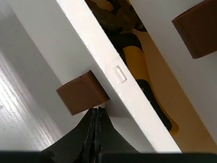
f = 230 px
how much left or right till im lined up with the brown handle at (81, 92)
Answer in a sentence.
The horizontal offset in the image from the tool tip to the brown handle at (81, 92) is 8 mm left.
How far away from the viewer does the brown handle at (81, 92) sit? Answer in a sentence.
The brown handle at (81, 92) has a depth from the camera of 129 mm.
